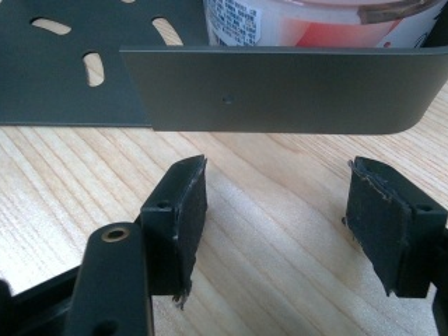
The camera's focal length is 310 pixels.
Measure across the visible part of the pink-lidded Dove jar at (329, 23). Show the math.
True size ≈ 7.7 cm
Edge pixels: (207, 23), (434, 23)
Size in pixels = 434 − 207 = 227 px
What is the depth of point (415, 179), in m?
0.116
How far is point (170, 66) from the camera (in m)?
0.097
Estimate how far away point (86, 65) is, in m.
0.147
